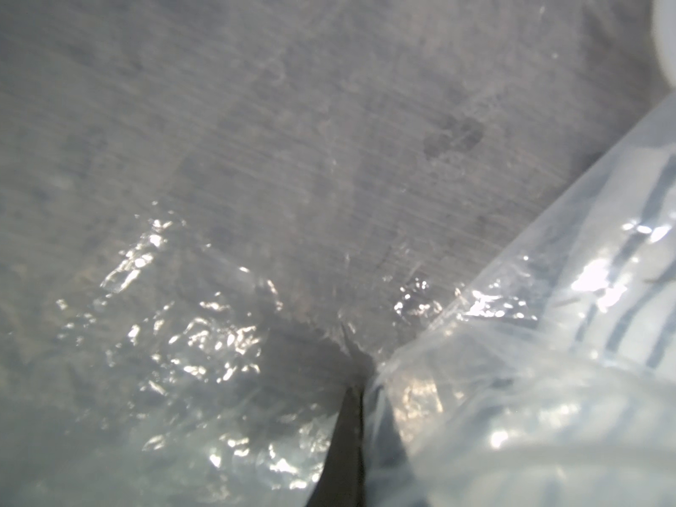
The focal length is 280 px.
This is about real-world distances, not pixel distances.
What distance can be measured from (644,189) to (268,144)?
0.114 metres

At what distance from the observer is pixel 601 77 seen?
80 millimetres

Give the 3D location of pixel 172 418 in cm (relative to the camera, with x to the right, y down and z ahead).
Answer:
(-5.3, 4.9, 9.4)

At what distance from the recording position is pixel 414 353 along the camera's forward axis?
9.0 centimetres

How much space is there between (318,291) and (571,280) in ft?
0.261

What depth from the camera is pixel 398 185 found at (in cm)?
8.5

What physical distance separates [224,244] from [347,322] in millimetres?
44

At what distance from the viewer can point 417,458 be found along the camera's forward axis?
3.54 inches

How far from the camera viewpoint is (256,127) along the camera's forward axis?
8.0 cm

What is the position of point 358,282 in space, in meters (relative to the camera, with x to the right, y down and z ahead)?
(0.007, 0.008, 0.090)

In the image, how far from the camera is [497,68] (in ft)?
0.262

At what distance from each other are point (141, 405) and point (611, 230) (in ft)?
0.508

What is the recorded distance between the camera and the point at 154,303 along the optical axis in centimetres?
8.7

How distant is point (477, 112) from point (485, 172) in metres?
0.017

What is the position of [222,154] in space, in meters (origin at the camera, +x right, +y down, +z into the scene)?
(-0.032, -0.026, 0.081)

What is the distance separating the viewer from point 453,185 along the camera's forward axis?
0.085 meters

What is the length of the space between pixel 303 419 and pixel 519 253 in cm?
8.7

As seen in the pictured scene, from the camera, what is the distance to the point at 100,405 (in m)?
0.092
